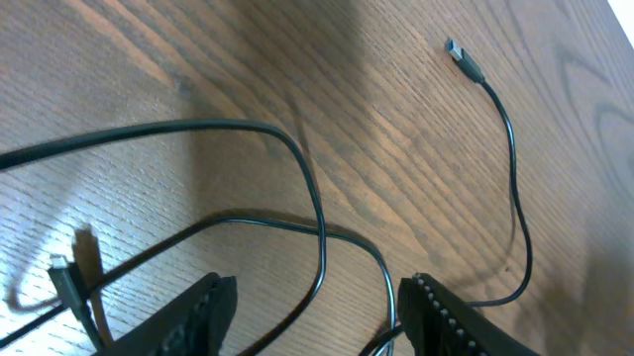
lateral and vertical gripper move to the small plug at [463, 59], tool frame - right: 11.6 centimetres, up: 4.5 centimetres
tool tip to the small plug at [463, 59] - 23.9 centimetres
